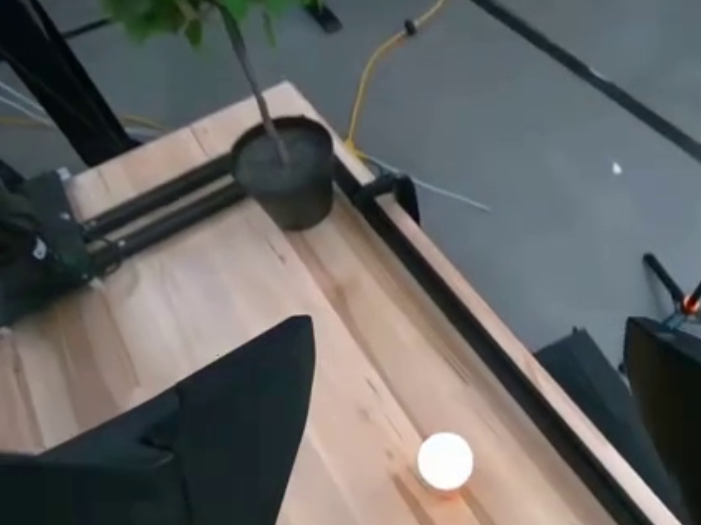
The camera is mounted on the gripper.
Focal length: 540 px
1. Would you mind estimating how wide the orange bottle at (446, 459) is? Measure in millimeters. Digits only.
49
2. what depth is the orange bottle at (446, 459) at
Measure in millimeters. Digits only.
440
